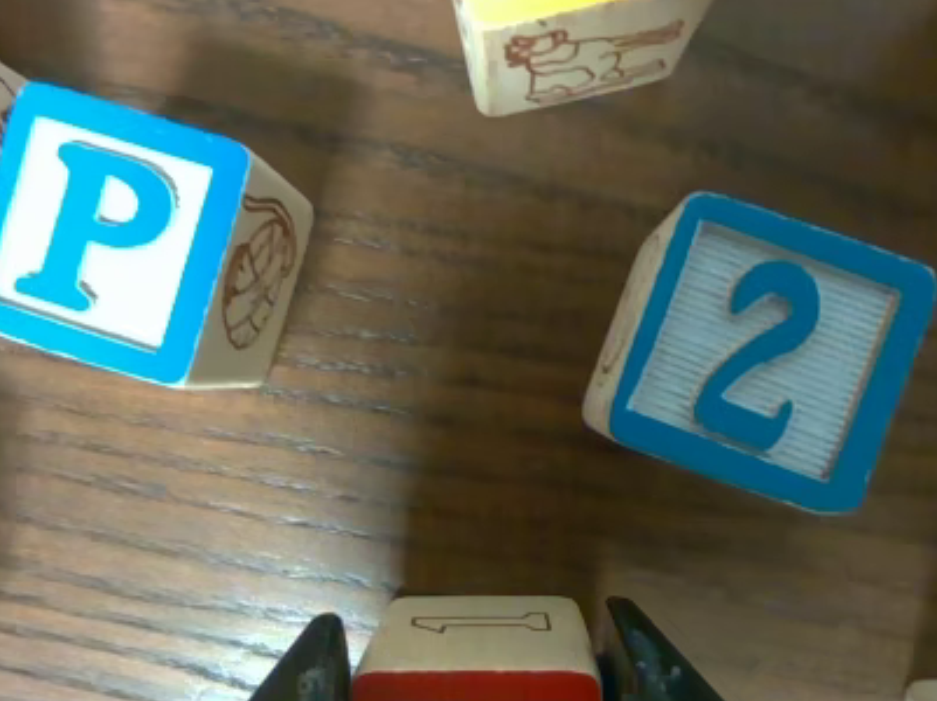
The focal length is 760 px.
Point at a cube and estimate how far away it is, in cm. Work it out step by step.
Pixel: (146, 225)
Edge pixels: (104, 369), (176, 124)
Size in pixels = sqrt((176 - 104)^2 + (369 - 124)^2) = 255 px
Real size ≈ 3.0 cm
Depth = focal length * real size / size in pixels = 760 * 3.0 / 255 = 8.9 cm
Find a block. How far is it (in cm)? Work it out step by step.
Pixel: (774, 314)
Edge pixels: (713, 478), (805, 226)
Size in pixels = sqrt((805 - 713)^2 + (478 - 226)^2) = 268 px
Real size ≈ 3.0 cm
Depth = focal length * real size / size in pixels = 760 * 3.0 / 268 = 8.5 cm
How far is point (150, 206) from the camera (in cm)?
8.8
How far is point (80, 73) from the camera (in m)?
0.119
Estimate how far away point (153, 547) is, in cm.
12.0
